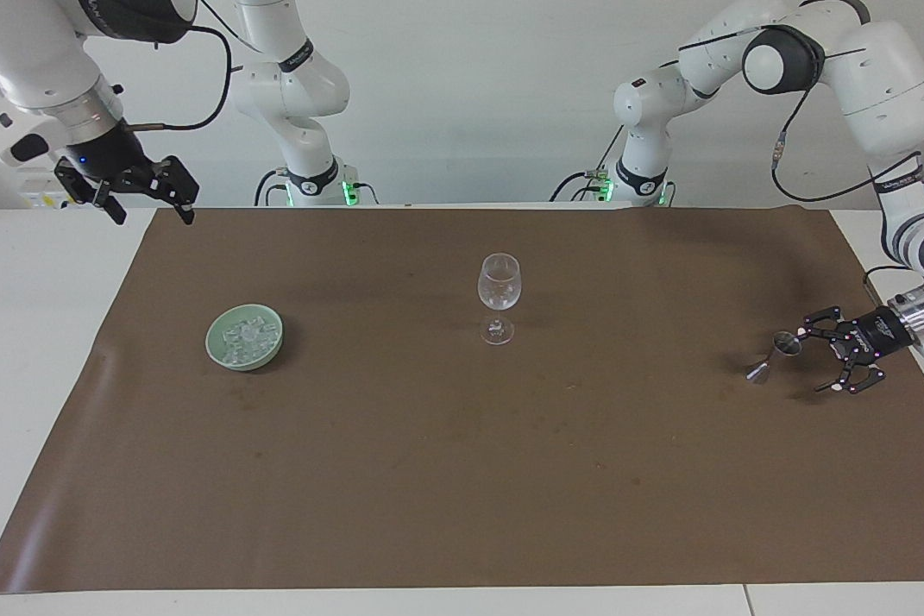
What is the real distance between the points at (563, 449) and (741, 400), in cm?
34.6
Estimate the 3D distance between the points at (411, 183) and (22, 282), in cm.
118.7
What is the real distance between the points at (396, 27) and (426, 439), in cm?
119.2
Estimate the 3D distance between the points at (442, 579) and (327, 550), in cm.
18.1
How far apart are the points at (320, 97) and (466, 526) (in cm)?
87.6
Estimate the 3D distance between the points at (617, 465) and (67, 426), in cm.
94.5
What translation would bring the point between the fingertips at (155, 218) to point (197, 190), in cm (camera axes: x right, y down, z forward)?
8.2, -2.8, -4.7
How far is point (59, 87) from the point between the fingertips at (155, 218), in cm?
23.2
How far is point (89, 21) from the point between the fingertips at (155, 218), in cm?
26.2
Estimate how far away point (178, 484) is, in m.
0.862
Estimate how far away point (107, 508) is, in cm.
83.8
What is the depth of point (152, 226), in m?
1.192
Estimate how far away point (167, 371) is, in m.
0.982
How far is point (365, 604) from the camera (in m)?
0.768
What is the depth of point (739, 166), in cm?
197.0
